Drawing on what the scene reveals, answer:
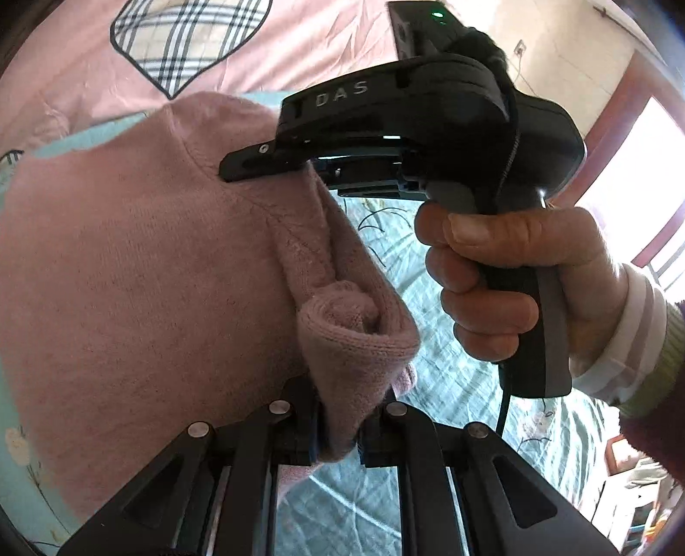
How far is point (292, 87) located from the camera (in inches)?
13.46

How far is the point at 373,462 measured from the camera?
0.064 m

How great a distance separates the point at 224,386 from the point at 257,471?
5.6cm

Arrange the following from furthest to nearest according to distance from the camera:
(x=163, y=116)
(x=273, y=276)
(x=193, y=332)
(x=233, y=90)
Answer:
(x=233, y=90)
(x=163, y=116)
(x=273, y=276)
(x=193, y=332)

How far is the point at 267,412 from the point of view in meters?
0.074

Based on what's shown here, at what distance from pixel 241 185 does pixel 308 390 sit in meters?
0.112

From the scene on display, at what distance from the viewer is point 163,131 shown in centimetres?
13.9

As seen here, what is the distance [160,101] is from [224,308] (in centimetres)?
32.6

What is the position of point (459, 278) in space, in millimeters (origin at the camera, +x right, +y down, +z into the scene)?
(48, 0, 101)

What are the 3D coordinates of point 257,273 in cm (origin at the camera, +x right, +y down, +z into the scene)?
(-3.9, -0.2, 11.9)

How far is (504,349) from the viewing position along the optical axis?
98mm

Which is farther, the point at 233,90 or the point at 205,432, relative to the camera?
the point at 233,90

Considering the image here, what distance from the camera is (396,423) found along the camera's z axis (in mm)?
71

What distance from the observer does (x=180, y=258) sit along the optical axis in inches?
4.34

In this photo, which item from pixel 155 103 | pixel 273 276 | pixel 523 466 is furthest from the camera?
pixel 155 103

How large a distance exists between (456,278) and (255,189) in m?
0.110

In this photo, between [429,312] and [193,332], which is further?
[429,312]

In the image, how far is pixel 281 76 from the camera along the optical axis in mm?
314

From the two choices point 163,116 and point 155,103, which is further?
point 155,103

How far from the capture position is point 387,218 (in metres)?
0.278

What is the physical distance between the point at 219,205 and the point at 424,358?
0.603 feet

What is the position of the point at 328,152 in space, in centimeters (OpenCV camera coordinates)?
(-0.6, -6.1, 12.0)

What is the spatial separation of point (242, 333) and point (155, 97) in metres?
0.346
